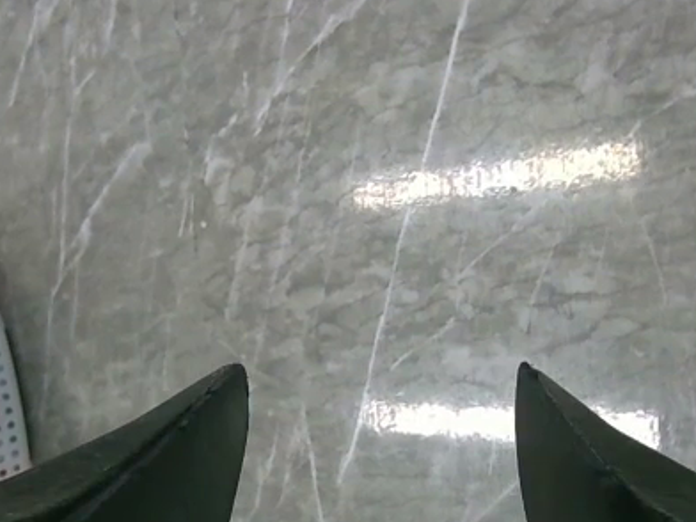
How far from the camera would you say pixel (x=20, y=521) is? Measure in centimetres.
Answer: Approximately 7.1cm.
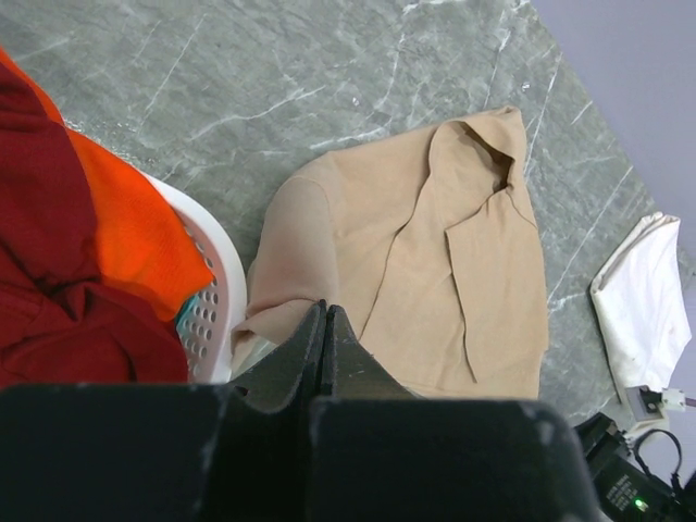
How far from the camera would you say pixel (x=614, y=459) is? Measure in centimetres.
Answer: Approximately 41.9cm.
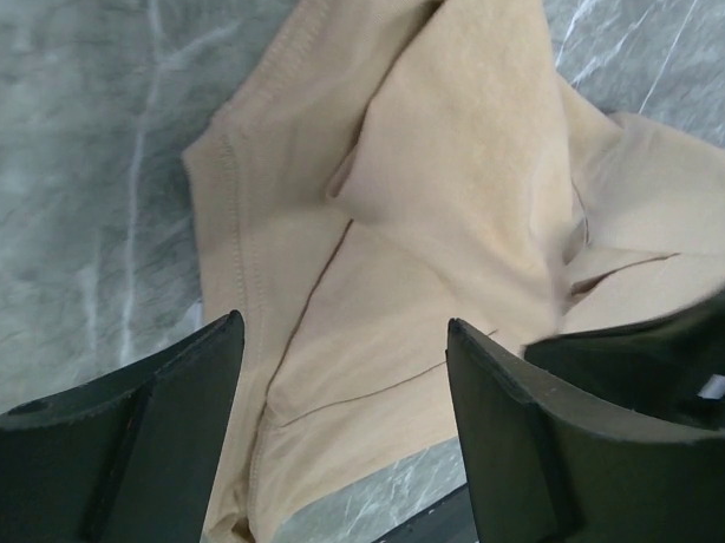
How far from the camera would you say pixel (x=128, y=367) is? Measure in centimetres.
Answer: Approximately 9.9cm.
